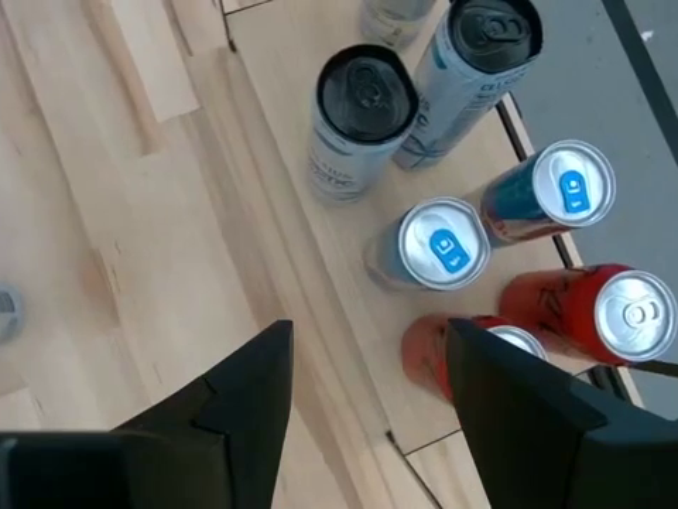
If a spotlight sweeping sideways lit the silver can near (427, 255) first and then the red can near (603, 306), which way was it moving, left or right?

right

If the box drawn around the silver can near (427, 255) is expanded until it covers the red can near (603, 306) too, which vertical edge of the box stays where it was, the left or right one?

left

